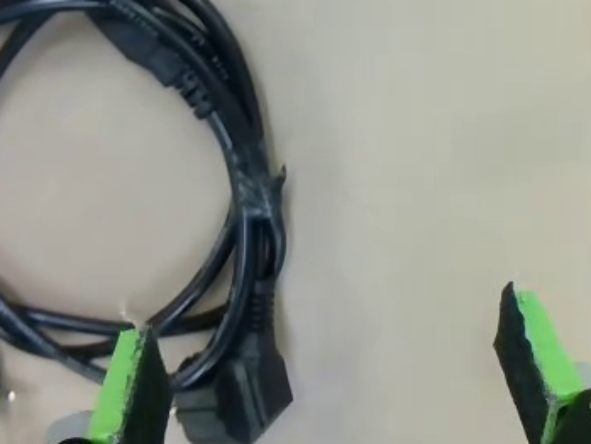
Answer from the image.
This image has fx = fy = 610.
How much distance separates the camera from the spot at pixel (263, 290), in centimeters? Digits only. 21.2
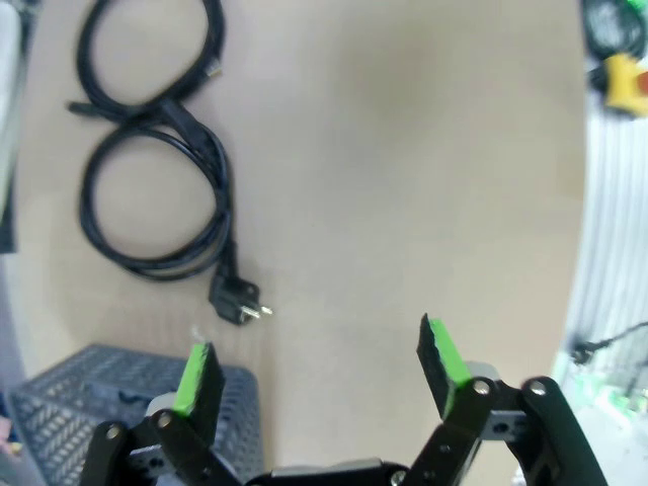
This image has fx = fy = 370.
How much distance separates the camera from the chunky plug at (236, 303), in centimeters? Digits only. 28.4
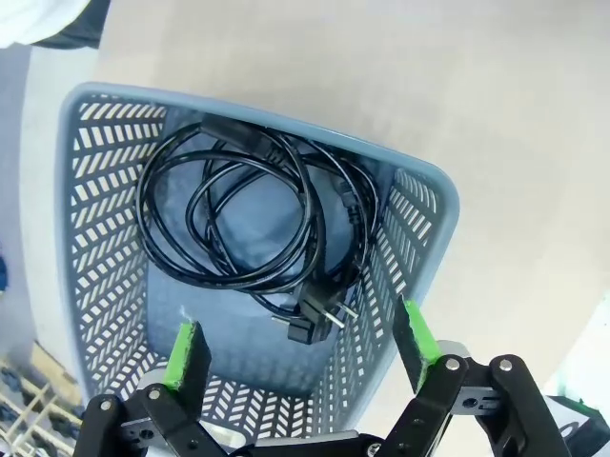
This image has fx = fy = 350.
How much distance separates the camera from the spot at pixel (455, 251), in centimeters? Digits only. 29.3
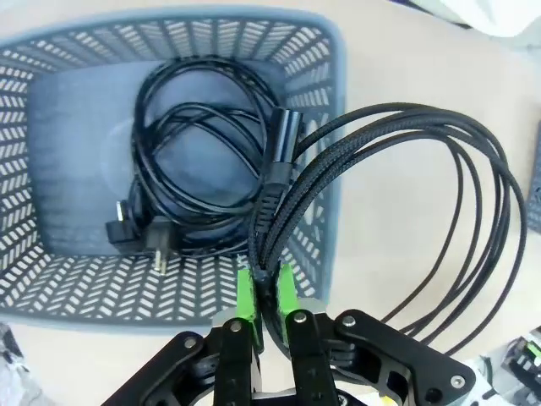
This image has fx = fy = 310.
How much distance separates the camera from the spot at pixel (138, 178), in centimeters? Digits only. 26.9
